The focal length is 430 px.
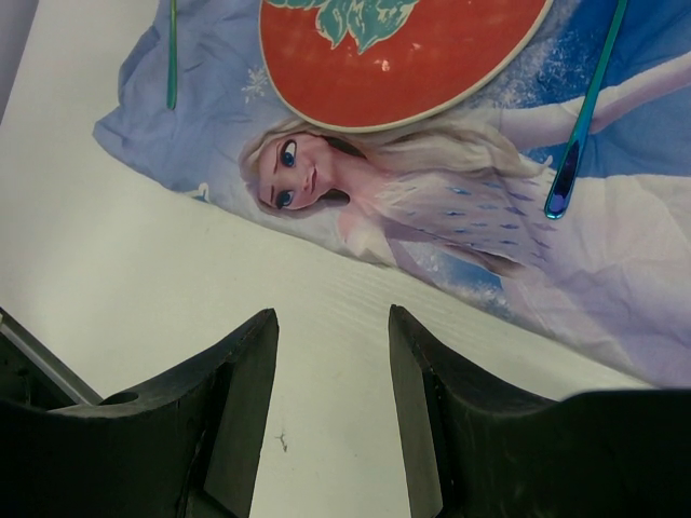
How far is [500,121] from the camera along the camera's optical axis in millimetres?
251

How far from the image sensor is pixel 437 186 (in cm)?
26.4

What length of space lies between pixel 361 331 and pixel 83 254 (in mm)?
331

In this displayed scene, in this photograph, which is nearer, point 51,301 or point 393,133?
point 393,133

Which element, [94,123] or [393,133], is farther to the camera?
[94,123]

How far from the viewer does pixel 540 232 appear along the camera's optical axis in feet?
0.753

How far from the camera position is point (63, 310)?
45.0 centimetres

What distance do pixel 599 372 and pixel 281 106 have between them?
274mm

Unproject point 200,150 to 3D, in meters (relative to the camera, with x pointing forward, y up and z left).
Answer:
(0.359, 0.094, 0.124)

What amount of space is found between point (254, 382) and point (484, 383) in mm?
61

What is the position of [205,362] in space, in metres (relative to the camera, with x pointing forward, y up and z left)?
(0.096, -0.023, 0.032)

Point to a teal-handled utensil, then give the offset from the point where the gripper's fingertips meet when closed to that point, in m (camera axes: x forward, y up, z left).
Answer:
(581, 124), offset (0.081, 0.094, -0.133)

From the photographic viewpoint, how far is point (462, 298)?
0.778 ft

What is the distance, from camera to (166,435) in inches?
2.38

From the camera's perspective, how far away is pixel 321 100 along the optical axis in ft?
0.978

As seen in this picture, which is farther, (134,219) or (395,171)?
(134,219)

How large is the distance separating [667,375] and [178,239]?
356 millimetres

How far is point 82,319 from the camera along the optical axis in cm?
43.2
